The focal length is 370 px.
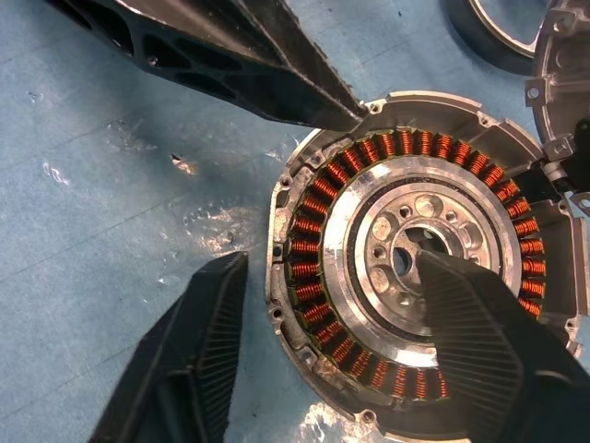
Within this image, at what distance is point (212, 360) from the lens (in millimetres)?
68

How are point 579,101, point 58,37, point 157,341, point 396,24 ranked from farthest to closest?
point 396,24 > point 58,37 > point 579,101 > point 157,341

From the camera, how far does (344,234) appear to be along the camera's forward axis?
10.7cm

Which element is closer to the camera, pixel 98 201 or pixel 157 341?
pixel 157 341

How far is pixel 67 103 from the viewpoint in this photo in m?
0.120

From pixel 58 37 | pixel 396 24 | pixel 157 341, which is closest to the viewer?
pixel 157 341

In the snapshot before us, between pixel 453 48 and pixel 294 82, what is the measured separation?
10.8 cm

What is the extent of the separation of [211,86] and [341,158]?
4.5cm

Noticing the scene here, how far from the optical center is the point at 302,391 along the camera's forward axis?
118 mm

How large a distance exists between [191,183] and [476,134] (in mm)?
94

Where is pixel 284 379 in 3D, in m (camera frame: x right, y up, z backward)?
(-0.002, -0.051, -0.117)

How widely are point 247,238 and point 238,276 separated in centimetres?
3.0

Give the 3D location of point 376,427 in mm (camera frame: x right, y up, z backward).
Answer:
(23, -55, -96)

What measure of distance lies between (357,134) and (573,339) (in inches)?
3.49

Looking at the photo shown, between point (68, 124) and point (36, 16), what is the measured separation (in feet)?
0.133

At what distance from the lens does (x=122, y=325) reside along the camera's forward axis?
0.112 m

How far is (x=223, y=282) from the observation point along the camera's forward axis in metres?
0.083

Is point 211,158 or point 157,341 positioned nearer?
point 157,341

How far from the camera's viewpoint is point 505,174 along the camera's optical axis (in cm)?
11.8

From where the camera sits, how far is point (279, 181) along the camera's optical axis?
0.349 feet

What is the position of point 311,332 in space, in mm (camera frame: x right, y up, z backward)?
(6, -32, -104)

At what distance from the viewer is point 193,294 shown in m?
0.076

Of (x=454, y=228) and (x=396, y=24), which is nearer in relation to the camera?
(x=454, y=228)
